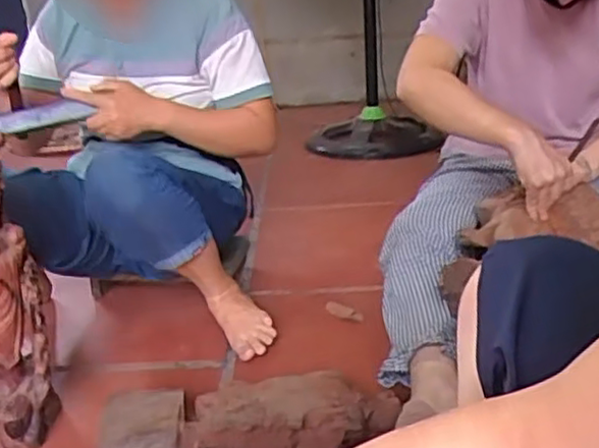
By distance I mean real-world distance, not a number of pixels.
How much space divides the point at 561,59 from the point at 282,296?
0.676 metres

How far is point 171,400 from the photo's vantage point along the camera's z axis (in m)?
0.891

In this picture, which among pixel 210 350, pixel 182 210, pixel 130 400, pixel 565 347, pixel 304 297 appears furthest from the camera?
pixel 304 297

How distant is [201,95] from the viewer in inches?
48.69

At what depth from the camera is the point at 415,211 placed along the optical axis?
1.260 metres

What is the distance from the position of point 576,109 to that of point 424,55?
1.072 feet

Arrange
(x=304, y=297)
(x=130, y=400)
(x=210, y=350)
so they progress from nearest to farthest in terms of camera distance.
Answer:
(x=130, y=400), (x=210, y=350), (x=304, y=297)

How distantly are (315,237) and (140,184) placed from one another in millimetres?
730

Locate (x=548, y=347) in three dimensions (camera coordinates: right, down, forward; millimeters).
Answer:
(152, 76, 427)

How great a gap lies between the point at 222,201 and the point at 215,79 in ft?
0.766

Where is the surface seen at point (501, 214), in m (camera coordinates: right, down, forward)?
(0.332, -0.016, 1.150)

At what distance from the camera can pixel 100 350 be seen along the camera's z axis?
1.242 m

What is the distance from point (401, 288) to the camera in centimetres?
112.8

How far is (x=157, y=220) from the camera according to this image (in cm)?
104.0

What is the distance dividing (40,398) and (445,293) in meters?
0.592

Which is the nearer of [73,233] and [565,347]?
[565,347]

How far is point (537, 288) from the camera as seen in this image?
0.439 m

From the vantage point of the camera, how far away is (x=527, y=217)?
111.8cm

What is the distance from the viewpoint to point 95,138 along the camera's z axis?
4.306 ft

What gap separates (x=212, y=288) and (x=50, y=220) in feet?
0.967

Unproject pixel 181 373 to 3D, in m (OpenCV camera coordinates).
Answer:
(-0.197, 0.250, 1.165)

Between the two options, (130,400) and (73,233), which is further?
(73,233)

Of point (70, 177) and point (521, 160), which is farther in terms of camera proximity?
point (70, 177)
